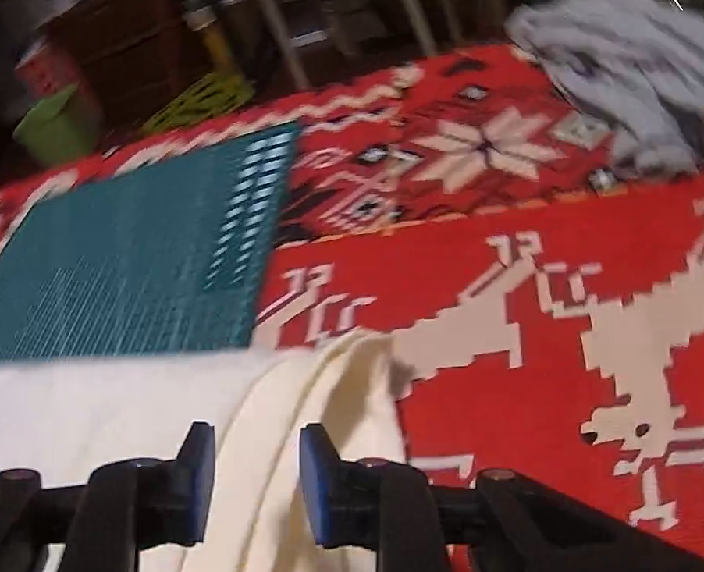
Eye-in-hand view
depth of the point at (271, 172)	41.0 cm
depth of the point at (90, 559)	5.9 cm
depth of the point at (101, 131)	190.5 cm
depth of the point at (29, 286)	41.5 cm
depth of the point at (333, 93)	47.5 cm
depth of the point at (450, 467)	21.3 cm
